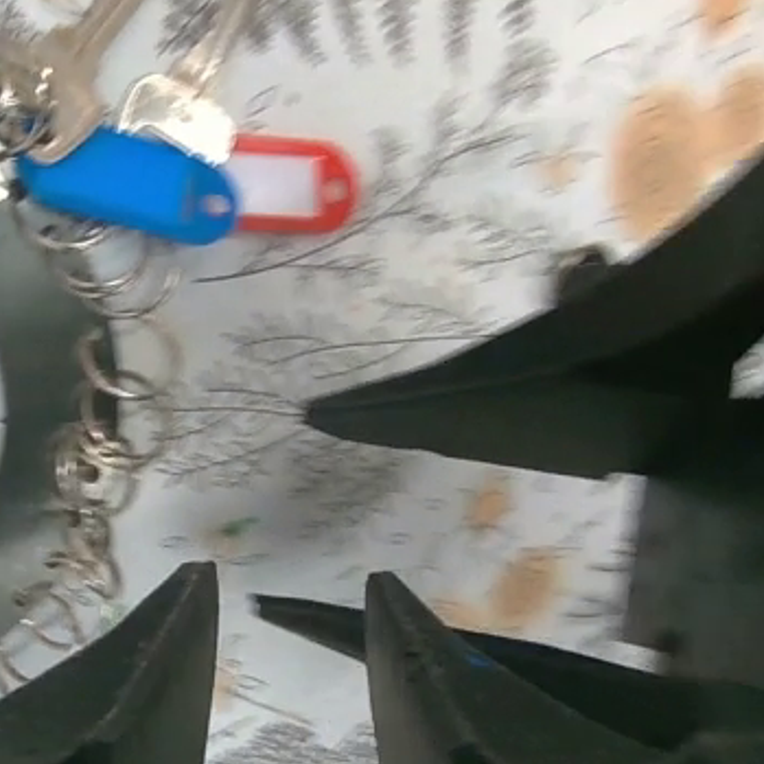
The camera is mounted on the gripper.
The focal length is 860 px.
Moving right, would the gripper be retreating from the blue tag at (125, 180)? Format: JSON
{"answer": true}
Can you tell me whether the red tag at (296, 184) is within 5 cm of the gripper's fingertips in a straight line? Format: JSON
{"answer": false}
